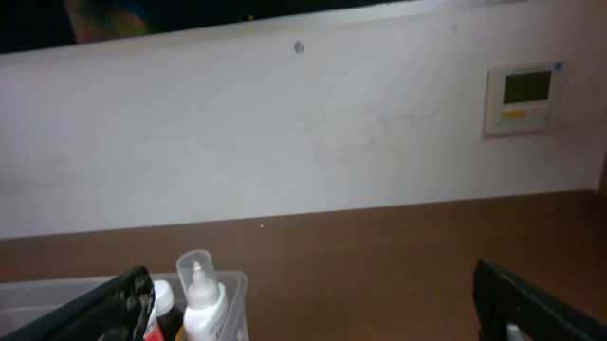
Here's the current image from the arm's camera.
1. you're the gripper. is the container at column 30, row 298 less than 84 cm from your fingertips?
yes
